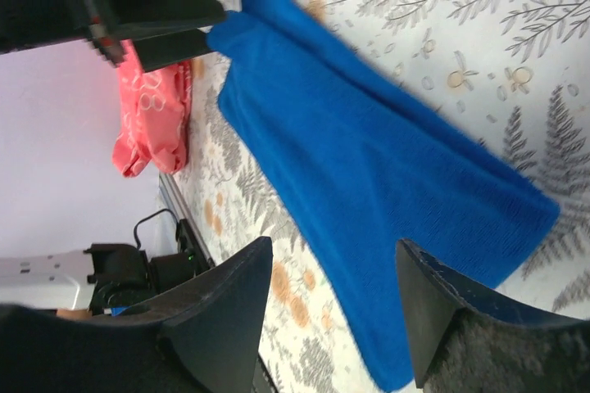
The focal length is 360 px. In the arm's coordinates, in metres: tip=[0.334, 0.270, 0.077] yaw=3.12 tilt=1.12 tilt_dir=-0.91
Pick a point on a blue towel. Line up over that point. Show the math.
Blue towel: pixel (381, 178)
Going straight down, the gripper lands at: (440, 224)
Offset right in the picture ≈ -0.044 m
Offset up in the picture ≈ 0.023 m
Picture right, in the arm's axes = (cos(yaw), sin(yaw)) = (cos(3.12), sin(3.12)) = (-1.000, 0.022)
Picture up, in the arm's axes = (-sin(yaw), cos(yaw)) = (-0.022, -1.000)
Move = offset right × picture right + offset up × picture up = -0.044 × (-1.000, 0.022) + 0.023 × (-0.022, -1.000) = (0.043, -0.024) m
Target = tip + move = (0.334, 0.270) + (0.043, -0.024) = (0.377, 0.246) m
Length of the move = √(0.043² + (-0.024)²) = 0.049 m
Lined up before the move (within 0.02 m)? 0.049 ≥ 0.02, so no
